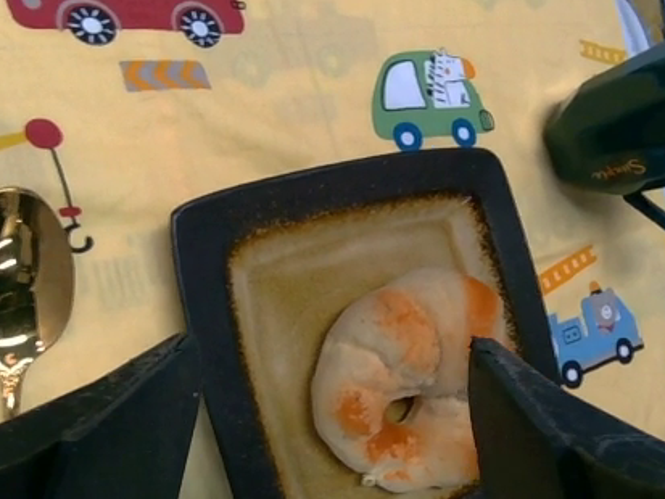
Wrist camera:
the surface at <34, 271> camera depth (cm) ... 22.7
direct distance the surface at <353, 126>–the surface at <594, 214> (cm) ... 19.5
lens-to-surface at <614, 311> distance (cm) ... 42.3
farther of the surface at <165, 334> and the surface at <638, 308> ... surface at <638, 308>
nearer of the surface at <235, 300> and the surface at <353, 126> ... surface at <235, 300>
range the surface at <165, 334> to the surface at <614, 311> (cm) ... 30.4
